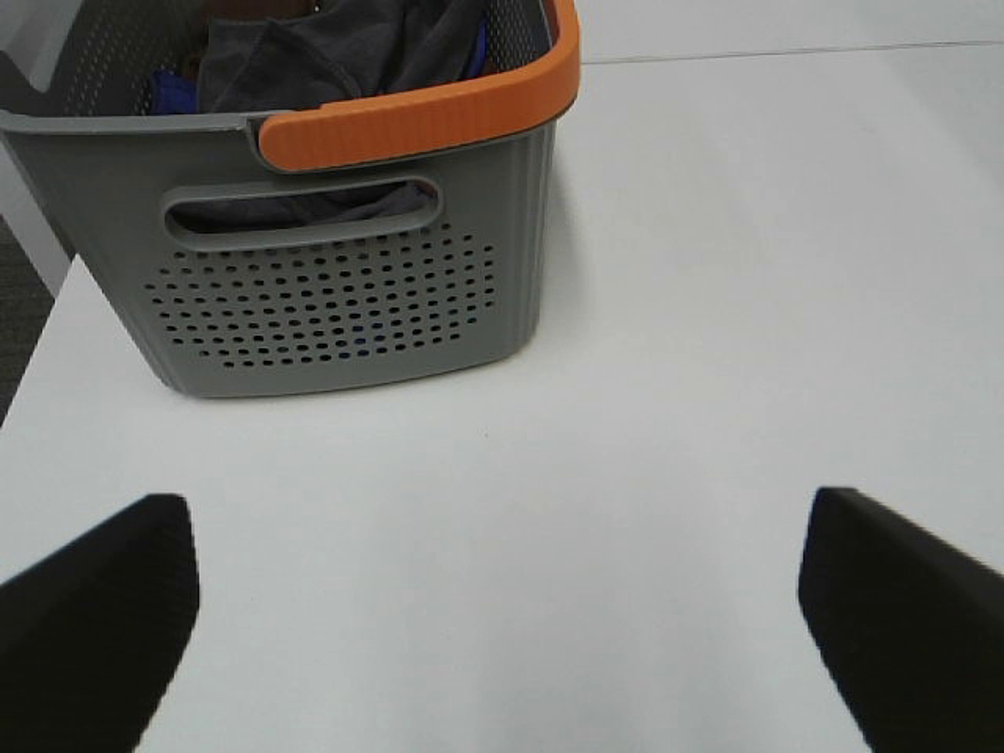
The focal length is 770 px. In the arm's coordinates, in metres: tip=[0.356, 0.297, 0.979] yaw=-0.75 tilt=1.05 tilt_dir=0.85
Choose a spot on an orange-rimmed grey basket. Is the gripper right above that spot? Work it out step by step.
Orange-rimmed grey basket: pixel (353, 306)
Where the gripper would land: below the image
Error right in the image ≈ -0.077 m
Error up in the image ≈ 0.213 m
Image right, in the arm's axes = (cos(yaw), sin(yaw)) = (cos(-0.75), sin(-0.75)) = (0.732, -0.682)
Image up, in the arm's axes = (-sin(yaw), cos(yaw)) = (0.682, 0.732)
Move = error right · image right + error up · image up = -0.077 · (0.732, -0.682) + 0.213 · (0.682, 0.732) = (0.089, 0.208) m
Target = tip + move = (0.356, 0.297) + (0.089, 0.208) = (0.445, 0.505) m
Length of the move = √(0.089² + 0.208²) = 0.226 m
Lined up (within 0.02 m)? 0.226 ≥ 0.02, so no
